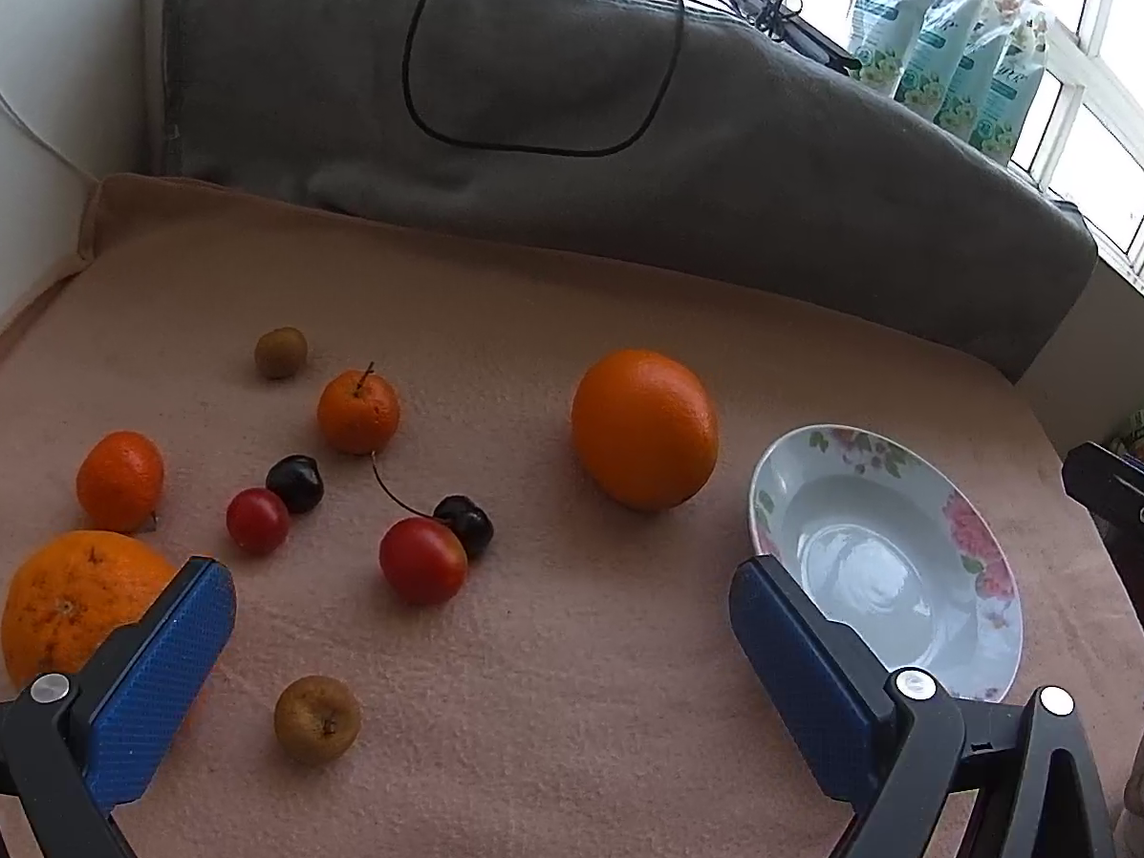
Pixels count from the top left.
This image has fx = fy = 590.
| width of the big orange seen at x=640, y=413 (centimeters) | 6.5 |
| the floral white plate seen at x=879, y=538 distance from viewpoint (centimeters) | 25.8 |
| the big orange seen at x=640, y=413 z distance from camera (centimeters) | 23.7 |
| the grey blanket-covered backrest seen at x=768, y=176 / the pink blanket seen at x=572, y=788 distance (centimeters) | 36.0 |
